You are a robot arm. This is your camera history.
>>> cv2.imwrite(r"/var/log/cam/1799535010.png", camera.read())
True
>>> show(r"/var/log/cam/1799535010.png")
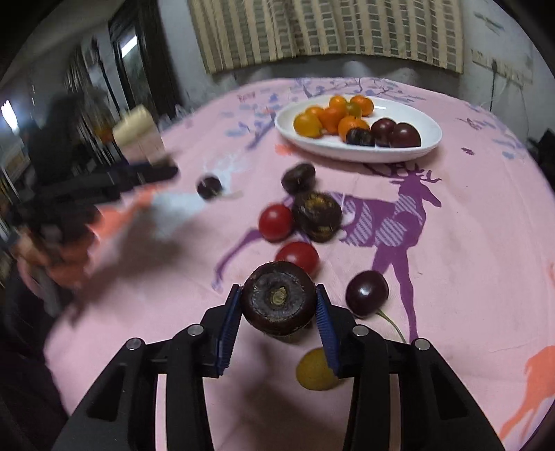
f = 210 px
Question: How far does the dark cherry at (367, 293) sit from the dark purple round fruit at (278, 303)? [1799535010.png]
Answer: 5.5 centimetres

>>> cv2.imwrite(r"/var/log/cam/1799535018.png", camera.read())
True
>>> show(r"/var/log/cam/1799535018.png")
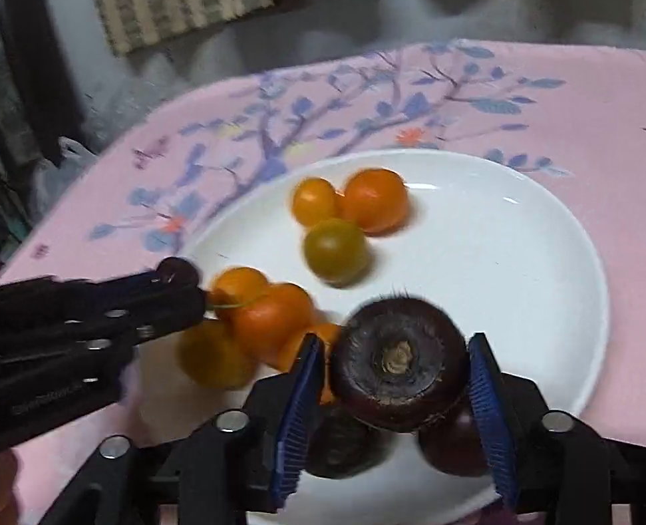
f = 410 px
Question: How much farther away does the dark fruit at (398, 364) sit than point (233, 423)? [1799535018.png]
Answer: 2.3 centimetres

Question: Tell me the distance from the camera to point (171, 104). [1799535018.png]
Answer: 61.7 centimetres

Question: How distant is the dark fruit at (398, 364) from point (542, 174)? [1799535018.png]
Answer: 23.3 centimetres

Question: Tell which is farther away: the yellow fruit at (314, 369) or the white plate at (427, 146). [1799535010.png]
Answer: the white plate

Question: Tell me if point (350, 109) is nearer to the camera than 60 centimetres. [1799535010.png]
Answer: yes

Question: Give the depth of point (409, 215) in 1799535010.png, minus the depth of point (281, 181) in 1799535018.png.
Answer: -13.3 centimetres

